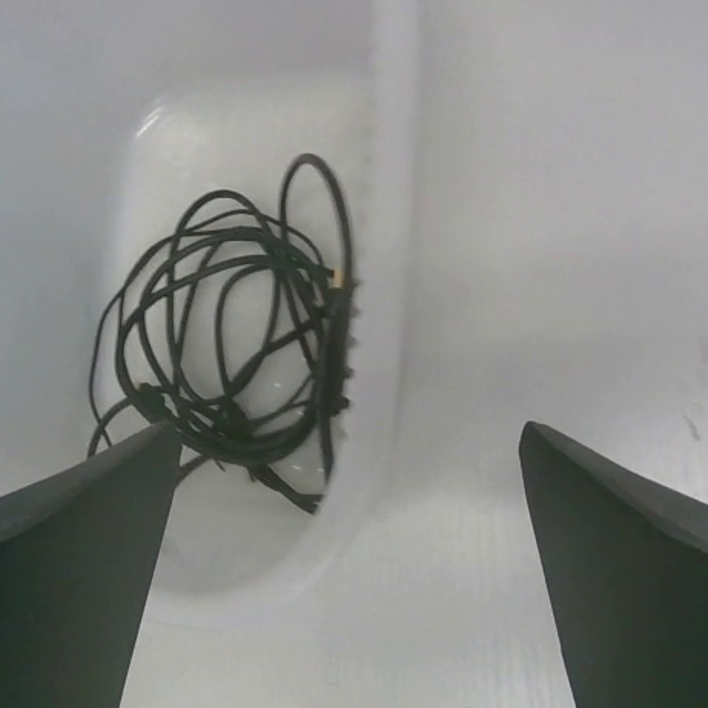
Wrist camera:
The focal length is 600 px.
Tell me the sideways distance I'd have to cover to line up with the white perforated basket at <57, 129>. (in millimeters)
Maybe 193 mm left.
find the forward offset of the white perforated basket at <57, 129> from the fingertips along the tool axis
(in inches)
About 11.6 in, forward only.
